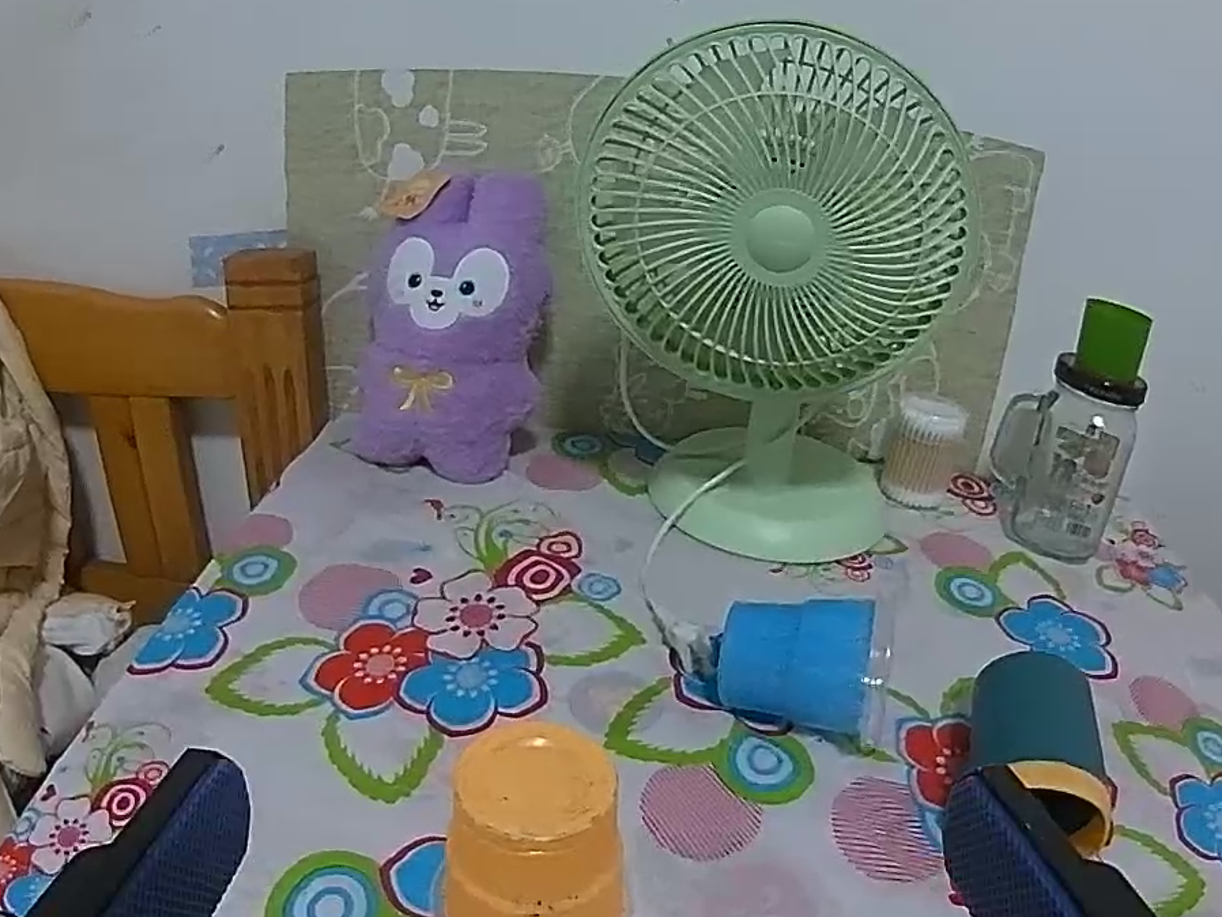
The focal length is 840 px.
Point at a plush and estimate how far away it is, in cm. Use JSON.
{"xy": [463, 270], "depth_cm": 57.0}
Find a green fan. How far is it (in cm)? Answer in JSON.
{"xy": [773, 184], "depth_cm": 39.5}
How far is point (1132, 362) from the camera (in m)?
0.497
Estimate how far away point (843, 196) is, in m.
0.391
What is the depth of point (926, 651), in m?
0.462
